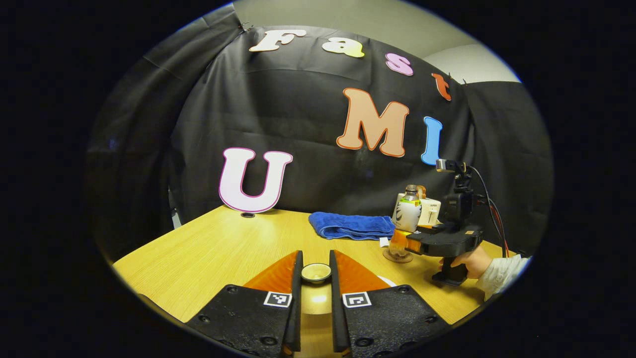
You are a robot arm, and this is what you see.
Which has more distance from the camera: the small round knob located at (316,272) or the point at (208,236)?
The point at (208,236) lies farther out.
the depth at the point at (263,144)? [cm]
Its depth is about 63.0 centimetres.
What depth does the camera see the point at (376,128) at? [cm]
Estimated at 61.9 centimetres.
